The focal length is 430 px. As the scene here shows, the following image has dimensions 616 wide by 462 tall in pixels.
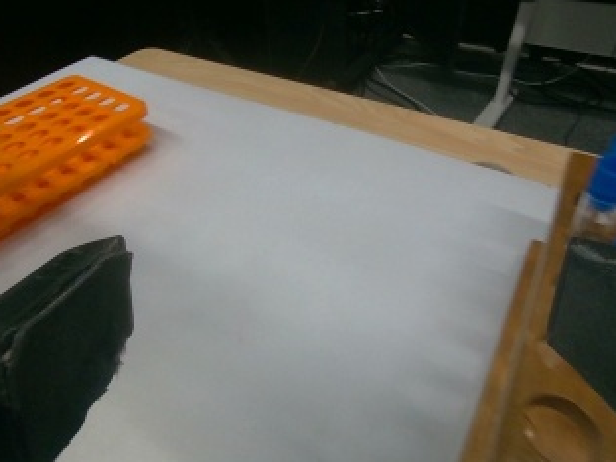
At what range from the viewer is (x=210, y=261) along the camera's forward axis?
30.7 cm

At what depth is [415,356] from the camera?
0.25 meters

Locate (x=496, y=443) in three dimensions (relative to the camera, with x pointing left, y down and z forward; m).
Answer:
(-0.058, 0.066, 0.134)

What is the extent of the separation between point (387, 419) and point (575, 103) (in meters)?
1.83

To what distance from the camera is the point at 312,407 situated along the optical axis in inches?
9.03

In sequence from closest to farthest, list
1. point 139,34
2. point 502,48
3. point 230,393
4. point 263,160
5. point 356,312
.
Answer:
1. point 230,393
2. point 356,312
3. point 263,160
4. point 139,34
5. point 502,48

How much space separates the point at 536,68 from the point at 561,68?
0.10 meters

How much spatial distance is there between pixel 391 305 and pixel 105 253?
222 millimetres

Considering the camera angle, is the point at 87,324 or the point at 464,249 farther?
the point at 464,249

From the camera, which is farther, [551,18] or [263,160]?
[551,18]

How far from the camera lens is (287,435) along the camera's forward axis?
0.22 metres

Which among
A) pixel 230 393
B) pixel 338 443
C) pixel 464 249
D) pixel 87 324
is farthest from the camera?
pixel 464 249

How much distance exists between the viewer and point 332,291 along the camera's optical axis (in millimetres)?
285

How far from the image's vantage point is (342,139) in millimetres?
414

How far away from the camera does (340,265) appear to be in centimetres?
30.0

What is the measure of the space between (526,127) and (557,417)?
163.6 centimetres

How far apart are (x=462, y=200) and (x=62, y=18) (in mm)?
1192

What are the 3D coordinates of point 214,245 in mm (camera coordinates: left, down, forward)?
(70, 11, 319)

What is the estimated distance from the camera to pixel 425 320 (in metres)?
0.27

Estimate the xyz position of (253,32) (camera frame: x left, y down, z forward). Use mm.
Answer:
(198, -722, 1546)

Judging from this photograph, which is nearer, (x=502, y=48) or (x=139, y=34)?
(x=139, y=34)

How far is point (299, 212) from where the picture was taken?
341mm

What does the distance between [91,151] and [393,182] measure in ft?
0.87
